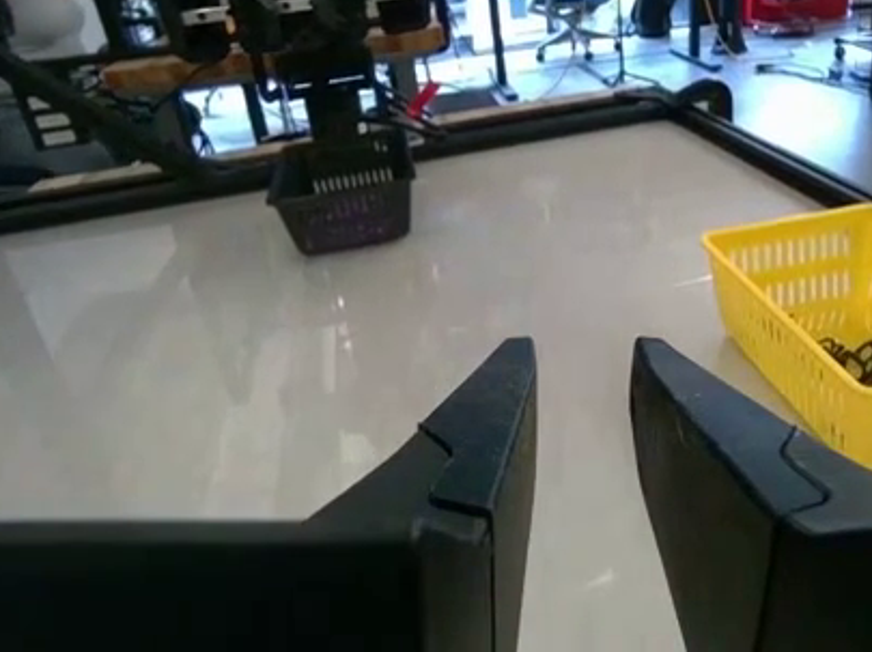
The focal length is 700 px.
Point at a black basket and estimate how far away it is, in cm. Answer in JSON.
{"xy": [328, 229], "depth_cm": 55.7}
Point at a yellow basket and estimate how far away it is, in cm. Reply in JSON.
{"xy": [840, 274], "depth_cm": 41.1}
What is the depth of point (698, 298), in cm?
44.1
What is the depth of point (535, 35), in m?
3.259
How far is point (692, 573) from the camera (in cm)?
8.1
